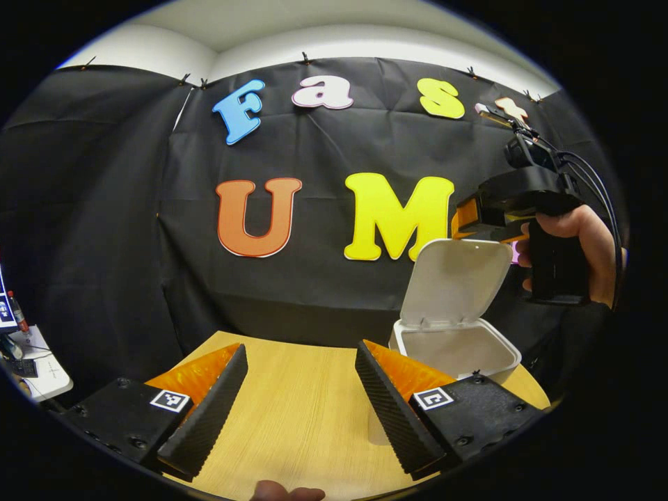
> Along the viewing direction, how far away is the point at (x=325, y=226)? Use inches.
Around 26.1in
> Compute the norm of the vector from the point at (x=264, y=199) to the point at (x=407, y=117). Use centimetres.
Around 59.7cm
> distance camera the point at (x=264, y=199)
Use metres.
Around 0.682m
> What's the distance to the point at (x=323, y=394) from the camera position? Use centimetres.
Around 43.4cm
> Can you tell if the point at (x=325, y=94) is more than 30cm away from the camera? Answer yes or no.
Yes
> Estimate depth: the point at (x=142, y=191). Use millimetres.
Around 597mm
